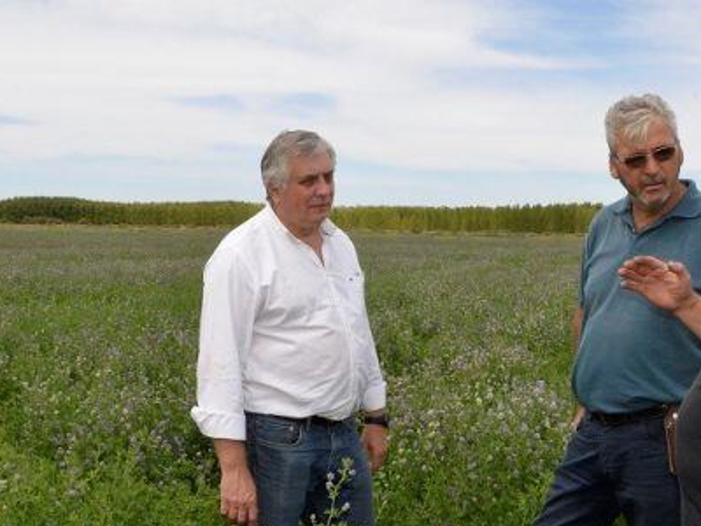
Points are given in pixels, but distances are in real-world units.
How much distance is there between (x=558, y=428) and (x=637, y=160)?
317 centimetres

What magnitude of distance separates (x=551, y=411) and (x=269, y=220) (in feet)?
12.8

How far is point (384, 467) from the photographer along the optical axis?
598 centimetres

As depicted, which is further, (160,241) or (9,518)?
(160,241)

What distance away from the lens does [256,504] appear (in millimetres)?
3684

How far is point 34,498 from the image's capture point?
174 inches

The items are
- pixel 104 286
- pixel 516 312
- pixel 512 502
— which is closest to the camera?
pixel 512 502

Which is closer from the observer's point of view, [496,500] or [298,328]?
[298,328]

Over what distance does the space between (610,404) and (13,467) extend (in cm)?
360

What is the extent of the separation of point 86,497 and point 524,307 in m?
10.6

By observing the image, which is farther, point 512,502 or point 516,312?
point 516,312

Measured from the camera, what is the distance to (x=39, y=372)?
338 inches

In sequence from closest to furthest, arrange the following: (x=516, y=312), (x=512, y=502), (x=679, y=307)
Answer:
(x=679, y=307)
(x=512, y=502)
(x=516, y=312)

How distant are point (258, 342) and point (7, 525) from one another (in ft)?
5.54

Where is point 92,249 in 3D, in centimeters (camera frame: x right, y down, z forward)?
(-1051, -51, 3480)

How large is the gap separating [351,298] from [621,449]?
4.50 feet

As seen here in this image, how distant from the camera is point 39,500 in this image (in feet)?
14.5

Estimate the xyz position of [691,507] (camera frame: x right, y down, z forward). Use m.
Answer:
(1.07, 0.77, 2.64)

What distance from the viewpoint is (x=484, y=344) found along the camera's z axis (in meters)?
11.0

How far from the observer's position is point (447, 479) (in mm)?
5477

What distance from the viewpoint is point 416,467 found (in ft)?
19.1

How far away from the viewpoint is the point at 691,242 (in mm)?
3596

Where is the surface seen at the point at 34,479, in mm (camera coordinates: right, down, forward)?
(-1844, 1263, 4923)
